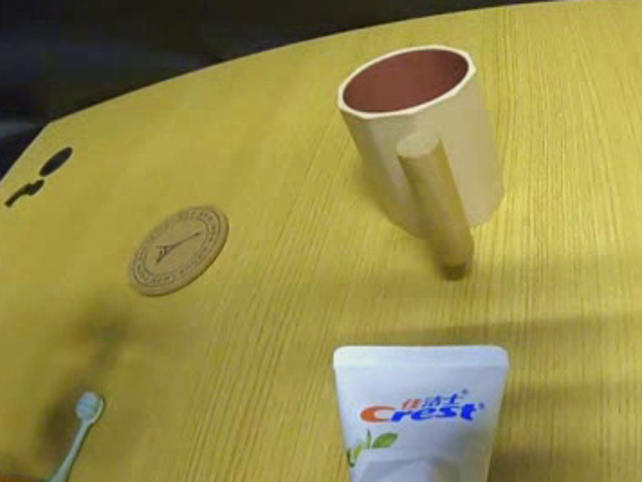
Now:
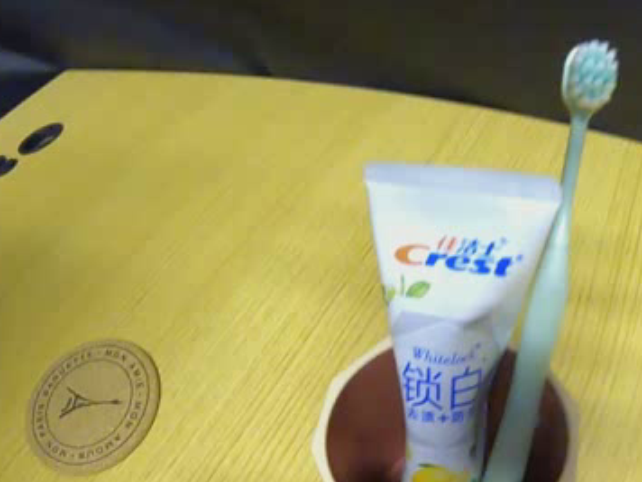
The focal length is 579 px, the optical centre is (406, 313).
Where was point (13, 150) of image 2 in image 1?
[35, 178]
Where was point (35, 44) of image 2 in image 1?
[20, 103]
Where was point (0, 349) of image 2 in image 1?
[93, 265]
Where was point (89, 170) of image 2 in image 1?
[112, 156]
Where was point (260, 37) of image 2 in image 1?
[208, 30]
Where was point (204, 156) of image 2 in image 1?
[199, 114]
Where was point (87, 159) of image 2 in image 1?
[106, 153]
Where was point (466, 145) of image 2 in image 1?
[374, 48]
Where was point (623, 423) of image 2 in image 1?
[531, 126]
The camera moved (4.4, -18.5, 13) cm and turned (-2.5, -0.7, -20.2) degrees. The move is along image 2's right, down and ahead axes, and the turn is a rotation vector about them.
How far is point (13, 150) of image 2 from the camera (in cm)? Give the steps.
In image 1: (35, 178)
Lens distortion: too large to triangulate
Depth ≈ 49.0 cm
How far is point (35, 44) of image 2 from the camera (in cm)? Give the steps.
In image 1: (20, 103)
Lens distortion: too large to triangulate
Depth ≈ 49.9 cm
